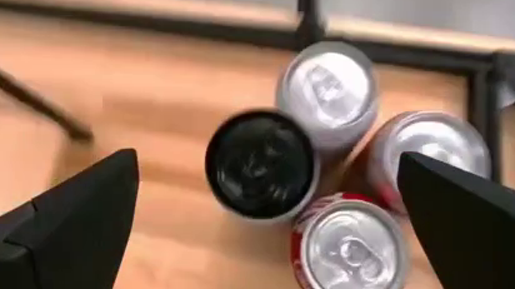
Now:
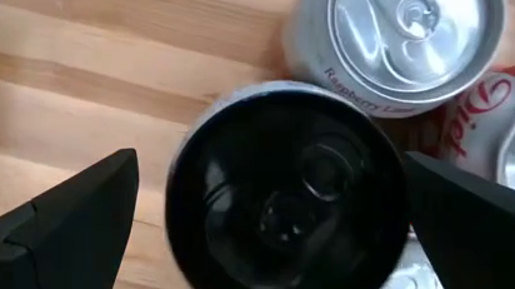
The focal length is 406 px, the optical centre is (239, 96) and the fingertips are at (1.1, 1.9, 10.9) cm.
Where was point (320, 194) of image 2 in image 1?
[275, 152]
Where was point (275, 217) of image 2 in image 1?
[253, 163]
